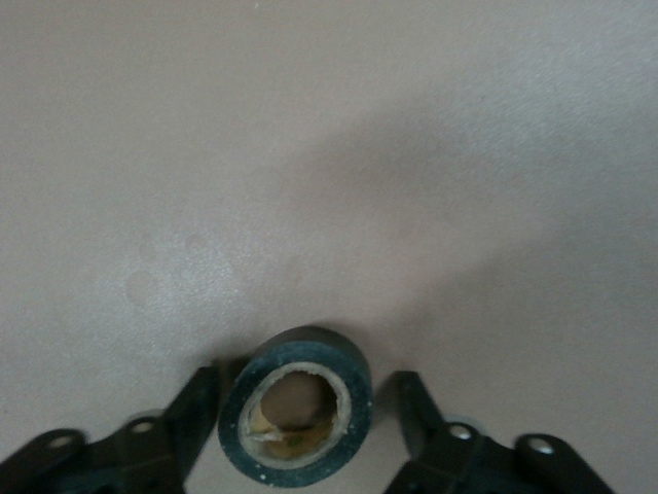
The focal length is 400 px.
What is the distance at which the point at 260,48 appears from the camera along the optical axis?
0.141 m

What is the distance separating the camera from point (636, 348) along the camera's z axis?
0.459 feet

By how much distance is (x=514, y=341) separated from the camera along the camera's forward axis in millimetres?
143

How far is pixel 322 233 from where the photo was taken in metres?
0.144

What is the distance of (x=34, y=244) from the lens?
0.152m

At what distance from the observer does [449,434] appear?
0.108m

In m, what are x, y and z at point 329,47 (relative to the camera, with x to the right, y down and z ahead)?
(-0.001, -0.072, 0.140)

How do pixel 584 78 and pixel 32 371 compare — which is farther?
pixel 32 371

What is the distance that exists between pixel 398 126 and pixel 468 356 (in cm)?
8.6

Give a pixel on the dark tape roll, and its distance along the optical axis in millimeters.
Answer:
(298, 418), 146 millimeters

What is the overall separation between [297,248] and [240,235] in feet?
0.072

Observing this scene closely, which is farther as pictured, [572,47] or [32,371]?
[32,371]

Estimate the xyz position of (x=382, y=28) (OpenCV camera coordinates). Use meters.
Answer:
(0.018, -0.078, 0.138)

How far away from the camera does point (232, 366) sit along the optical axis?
0.150 m

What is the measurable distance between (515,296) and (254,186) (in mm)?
102

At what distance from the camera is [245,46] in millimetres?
142

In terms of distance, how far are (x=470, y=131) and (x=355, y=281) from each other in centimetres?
6.7
